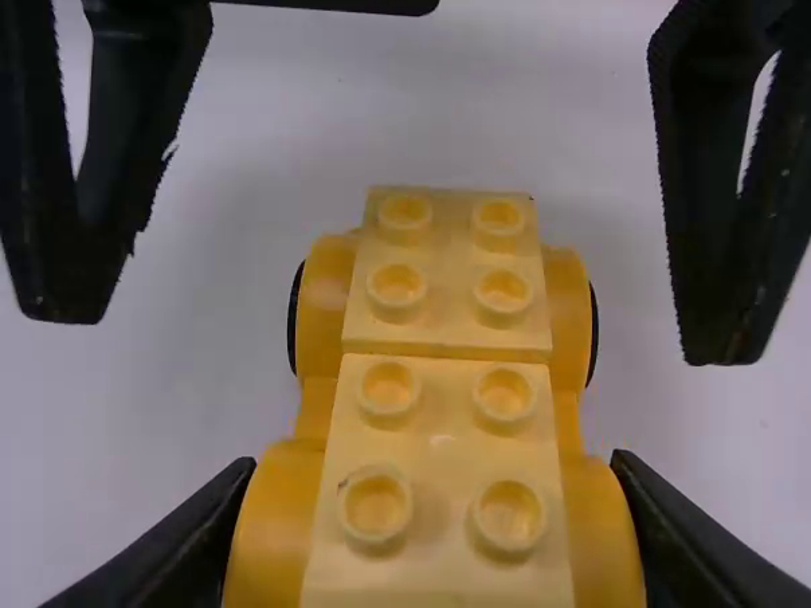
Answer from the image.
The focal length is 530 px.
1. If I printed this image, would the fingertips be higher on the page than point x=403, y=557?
Yes.
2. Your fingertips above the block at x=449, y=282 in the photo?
No.
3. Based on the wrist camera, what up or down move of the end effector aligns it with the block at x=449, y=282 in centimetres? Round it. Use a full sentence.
In the tool frame, the up-or-down offset from the tool line to the block at x=449, y=282 is 4cm up.
